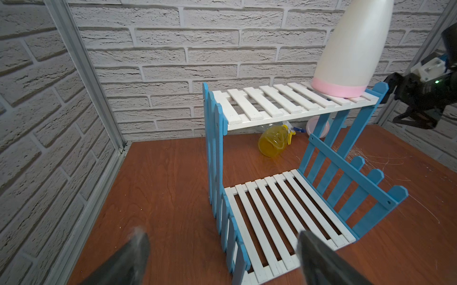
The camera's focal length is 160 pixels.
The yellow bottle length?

12.8 cm

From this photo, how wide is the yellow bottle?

8.7 cm

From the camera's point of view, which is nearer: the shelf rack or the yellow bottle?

the shelf rack

